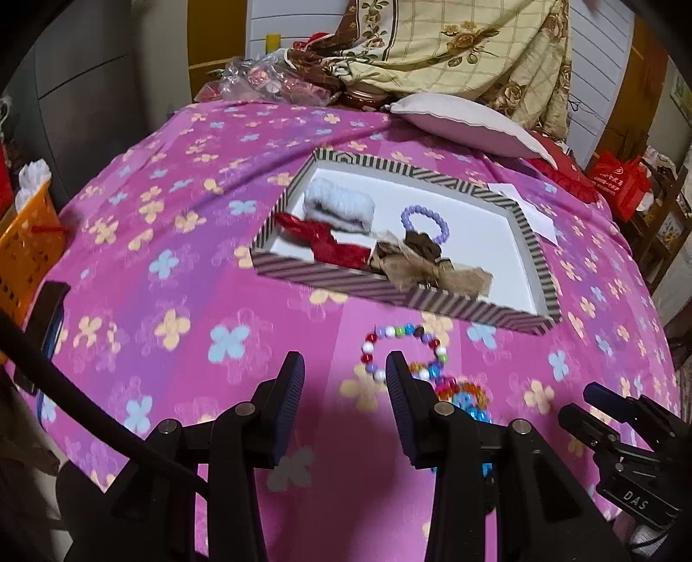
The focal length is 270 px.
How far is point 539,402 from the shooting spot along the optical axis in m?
0.20

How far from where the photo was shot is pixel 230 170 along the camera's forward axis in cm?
34.1

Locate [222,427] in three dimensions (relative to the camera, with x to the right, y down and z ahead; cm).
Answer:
(-3.7, 4.2, 6.7)

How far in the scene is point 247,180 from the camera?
347 millimetres

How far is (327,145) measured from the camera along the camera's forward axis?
433 mm

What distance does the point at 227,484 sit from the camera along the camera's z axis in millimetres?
47

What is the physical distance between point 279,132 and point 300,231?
0.37 metres

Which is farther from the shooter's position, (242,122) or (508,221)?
(242,122)

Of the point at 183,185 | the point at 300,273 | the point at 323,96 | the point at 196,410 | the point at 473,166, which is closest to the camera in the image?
the point at 196,410

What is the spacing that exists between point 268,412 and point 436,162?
533 millimetres

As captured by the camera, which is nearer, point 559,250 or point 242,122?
point 559,250

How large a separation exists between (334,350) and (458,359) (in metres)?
0.12

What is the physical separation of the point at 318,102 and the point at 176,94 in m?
1.05

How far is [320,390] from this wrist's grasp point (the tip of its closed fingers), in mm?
84

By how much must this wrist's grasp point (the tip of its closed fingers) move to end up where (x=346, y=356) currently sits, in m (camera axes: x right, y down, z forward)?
(0.000, 0.021, 0.088)

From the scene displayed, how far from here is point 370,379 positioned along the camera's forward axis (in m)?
0.21

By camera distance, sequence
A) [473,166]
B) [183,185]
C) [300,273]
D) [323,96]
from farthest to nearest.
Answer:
[323,96], [473,166], [183,185], [300,273]

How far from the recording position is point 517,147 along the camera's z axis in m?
0.46

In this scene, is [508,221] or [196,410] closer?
[196,410]

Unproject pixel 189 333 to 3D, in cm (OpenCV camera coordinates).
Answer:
(-14.3, 3.9, 21.1)

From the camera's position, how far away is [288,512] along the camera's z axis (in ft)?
0.45

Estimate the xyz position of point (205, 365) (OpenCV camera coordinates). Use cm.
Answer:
(-12.0, 6.4, 19.7)

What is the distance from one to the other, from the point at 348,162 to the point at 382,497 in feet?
1.35

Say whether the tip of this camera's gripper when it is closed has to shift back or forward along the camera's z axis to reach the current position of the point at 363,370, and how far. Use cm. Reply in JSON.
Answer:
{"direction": "forward", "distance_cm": 8.2}

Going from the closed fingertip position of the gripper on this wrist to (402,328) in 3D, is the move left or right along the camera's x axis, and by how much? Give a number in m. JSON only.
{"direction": "right", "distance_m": 0.051}

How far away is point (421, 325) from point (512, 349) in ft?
0.37

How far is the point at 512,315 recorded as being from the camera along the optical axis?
0.740 ft
